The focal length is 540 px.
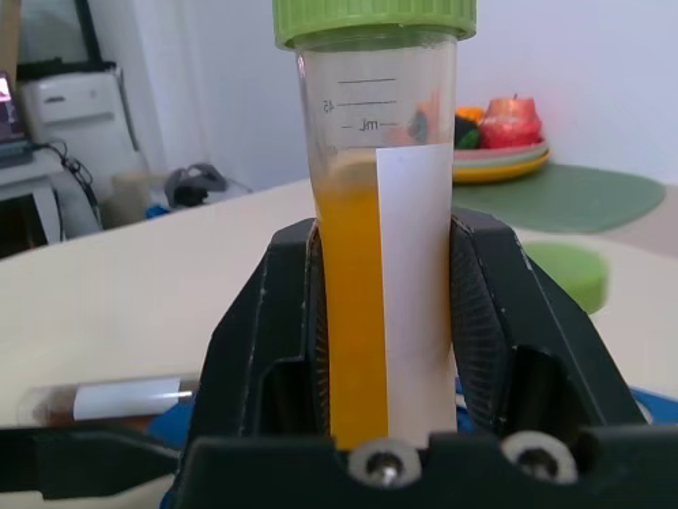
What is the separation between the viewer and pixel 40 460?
0.178 meters

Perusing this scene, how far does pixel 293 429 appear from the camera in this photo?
2.77 inches

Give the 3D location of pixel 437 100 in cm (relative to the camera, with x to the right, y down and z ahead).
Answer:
(1.5, -2.4, 8.4)

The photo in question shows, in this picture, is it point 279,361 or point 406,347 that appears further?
point 406,347

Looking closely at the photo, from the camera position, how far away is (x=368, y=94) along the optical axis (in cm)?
8.0

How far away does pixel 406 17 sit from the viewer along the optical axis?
0.073 metres

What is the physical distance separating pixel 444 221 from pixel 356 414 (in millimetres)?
37

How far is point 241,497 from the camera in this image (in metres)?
0.054

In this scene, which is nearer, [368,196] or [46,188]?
[368,196]

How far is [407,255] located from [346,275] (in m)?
0.011

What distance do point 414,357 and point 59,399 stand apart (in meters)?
0.243

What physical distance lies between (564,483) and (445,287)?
0.142ft

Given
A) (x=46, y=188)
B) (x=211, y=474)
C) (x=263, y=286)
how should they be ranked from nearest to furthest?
(x=211, y=474), (x=263, y=286), (x=46, y=188)

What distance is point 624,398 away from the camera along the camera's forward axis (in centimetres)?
6.7

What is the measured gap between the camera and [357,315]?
3.52 inches

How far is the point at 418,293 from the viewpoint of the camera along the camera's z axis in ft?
0.293

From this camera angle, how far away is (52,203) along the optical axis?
1396 millimetres

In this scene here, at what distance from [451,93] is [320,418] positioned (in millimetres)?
54

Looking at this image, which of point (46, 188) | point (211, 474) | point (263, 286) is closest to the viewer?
point (211, 474)

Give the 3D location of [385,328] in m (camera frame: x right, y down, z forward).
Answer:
(0.008, 0.012, 0.089)

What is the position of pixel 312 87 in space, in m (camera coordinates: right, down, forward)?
(-0.004, -0.027, 0.085)

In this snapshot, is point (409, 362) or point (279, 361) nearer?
point (279, 361)
